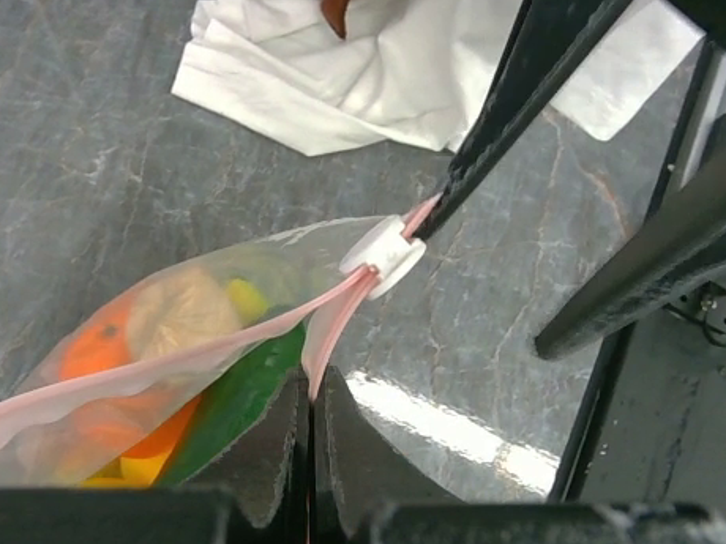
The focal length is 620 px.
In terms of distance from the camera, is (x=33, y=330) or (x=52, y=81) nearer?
(x=33, y=330)

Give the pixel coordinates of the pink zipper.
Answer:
(43, 404)

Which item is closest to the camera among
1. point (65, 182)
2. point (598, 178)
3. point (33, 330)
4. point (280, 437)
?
point (280, 437)

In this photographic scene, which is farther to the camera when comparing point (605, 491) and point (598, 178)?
point (598, 178)

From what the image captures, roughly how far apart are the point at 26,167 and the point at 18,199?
0.03m

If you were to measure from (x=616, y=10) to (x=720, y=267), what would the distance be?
50mm

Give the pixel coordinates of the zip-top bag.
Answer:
[280, 262]

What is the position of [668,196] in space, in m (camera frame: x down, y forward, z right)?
(-0.064, 0.545, 0.259)

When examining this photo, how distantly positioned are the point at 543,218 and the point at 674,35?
245mm

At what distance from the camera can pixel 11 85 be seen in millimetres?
450

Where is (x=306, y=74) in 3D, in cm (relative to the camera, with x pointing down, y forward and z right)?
(-15.4, 48.9, -4.4)

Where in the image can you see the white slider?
[382,254]

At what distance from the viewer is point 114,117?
0.46 metres

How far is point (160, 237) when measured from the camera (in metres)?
0.44

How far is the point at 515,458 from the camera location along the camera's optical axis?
448 millimetres

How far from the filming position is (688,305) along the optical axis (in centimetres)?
50.8

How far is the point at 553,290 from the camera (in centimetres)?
49.5

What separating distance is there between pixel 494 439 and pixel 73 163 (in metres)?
0.37

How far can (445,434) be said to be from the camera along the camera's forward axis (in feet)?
1.45

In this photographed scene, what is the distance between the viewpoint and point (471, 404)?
453mm
